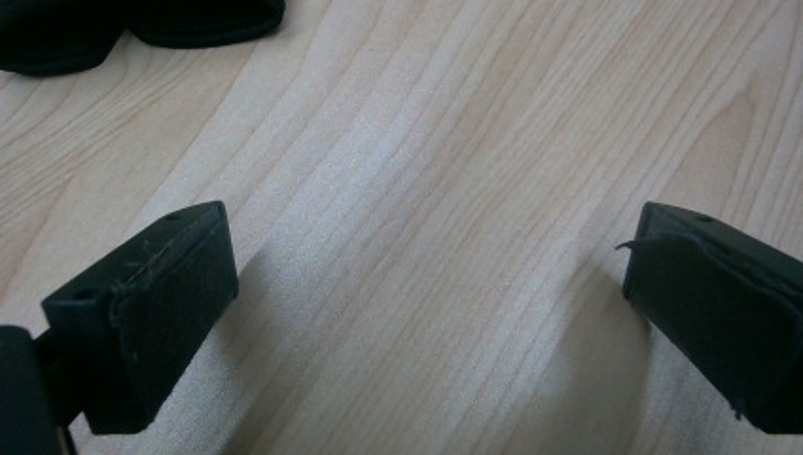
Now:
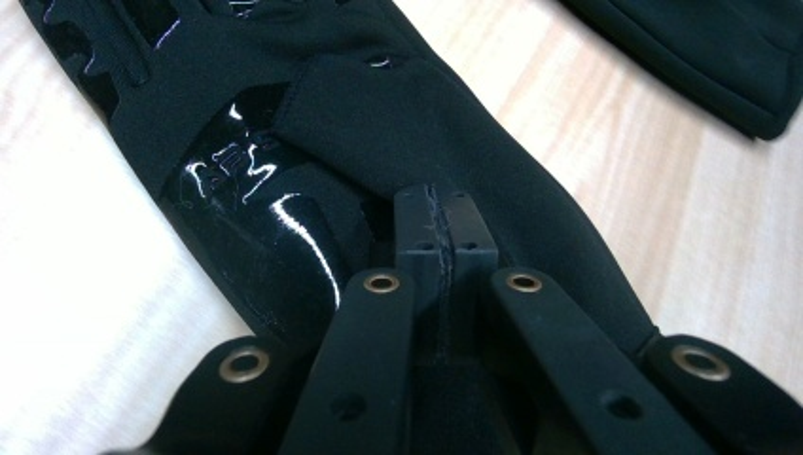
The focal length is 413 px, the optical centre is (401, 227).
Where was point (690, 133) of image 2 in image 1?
out of view
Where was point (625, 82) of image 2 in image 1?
out of view
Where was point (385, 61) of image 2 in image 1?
out of view
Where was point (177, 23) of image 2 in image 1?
out of view
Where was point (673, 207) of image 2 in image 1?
out of view
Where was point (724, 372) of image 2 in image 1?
on the gripper
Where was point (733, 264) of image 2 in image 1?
out of view
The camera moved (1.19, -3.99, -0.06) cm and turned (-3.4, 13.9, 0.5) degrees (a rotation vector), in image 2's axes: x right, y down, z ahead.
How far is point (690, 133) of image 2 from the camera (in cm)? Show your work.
In image 1: out of view, so can't triangulate
Estimated depth ≈ 16.6 cm
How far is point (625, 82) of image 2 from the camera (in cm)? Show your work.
In image 1: out of view, so can't triangulate
Estimated depth ≈ 16.7 cm
